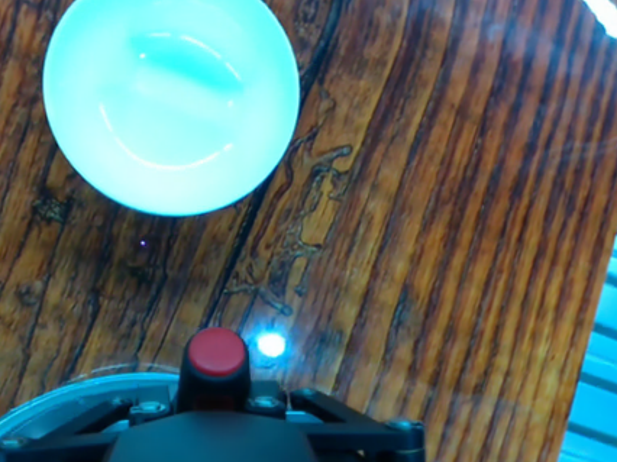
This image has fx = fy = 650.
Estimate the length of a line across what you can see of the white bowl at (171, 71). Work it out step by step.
Physical size ≈ 15.6 cm
Edges: (44, 89), (299, 89)
Size in the image = 299 - 44 = 255 px
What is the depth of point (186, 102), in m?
0.46
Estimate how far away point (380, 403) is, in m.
0.49
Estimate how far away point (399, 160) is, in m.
0.49
